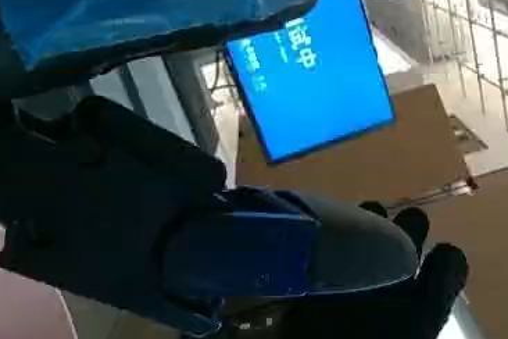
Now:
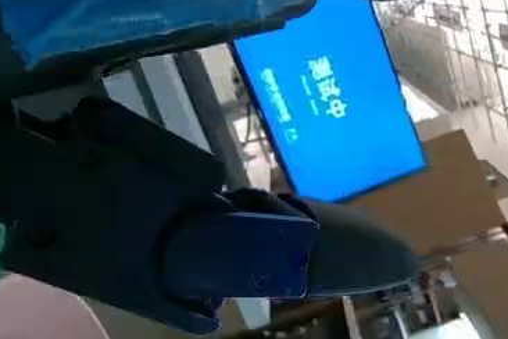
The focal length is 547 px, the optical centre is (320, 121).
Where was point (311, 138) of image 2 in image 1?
[280, 87]
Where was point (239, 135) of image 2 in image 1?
[207, 81]
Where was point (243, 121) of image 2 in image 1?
[212, 67]
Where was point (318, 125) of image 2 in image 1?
[288, 75]
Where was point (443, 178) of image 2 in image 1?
[412, 131]
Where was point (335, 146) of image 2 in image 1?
[304, 96]
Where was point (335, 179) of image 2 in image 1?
[303, 130]
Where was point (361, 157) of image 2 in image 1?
[330, 109]
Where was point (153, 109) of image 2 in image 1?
hidden
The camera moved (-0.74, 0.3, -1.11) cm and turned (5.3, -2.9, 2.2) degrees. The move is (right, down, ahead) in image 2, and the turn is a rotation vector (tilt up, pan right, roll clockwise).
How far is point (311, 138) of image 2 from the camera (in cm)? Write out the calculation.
Same point in image 1: (280, 87)
Lens distortion: small
Without the rotation = (280, 87) rotated by (-5.3, 2.9, -2.2) degrees = (308, 139)
Parallax in x = 308 - 311 = -3 px, too small to triangulate
Depth by eye ≈ 136.4 cm
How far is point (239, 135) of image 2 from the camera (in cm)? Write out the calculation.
Same point in image 1: (207, 81)
Lens distortion: small
Without the rotation = (207, 81) rotated by (-5.3, 2.9, -2.2) degrees = (235, 136)
Parallax in x = 235 - 239 = -4 px, too small to triangulate
Depth by eye ≈ 148.3 cm
